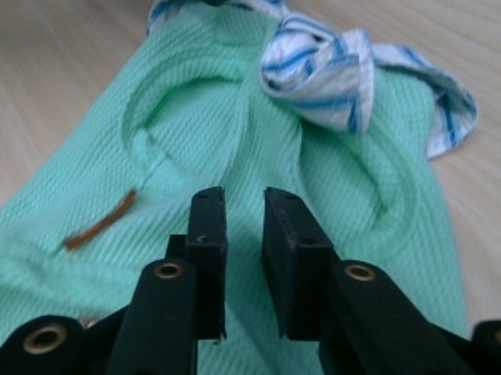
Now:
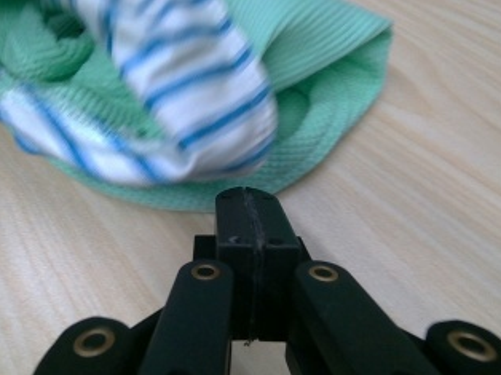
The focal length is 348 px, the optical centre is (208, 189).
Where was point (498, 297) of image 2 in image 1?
out of view
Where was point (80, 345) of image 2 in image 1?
on the gripper
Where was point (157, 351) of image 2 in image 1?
on the gripper
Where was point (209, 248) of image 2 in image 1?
on the gripper
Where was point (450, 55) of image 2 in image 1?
out of view
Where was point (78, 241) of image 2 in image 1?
out of view
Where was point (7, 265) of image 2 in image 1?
out of view
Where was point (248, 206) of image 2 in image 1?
on the gripper
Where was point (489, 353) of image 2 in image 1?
on the gripper
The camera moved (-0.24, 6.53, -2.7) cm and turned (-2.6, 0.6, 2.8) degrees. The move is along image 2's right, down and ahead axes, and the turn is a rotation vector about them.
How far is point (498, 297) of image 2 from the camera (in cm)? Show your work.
Match in image 1: out of view, so can't triangulate
Estimated depth ≈ 11.0 cm
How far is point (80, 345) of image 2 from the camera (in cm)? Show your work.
Match in image 1: it moves with the camera, so can't triangulate
Estimated depth ≈ 5.5 cm
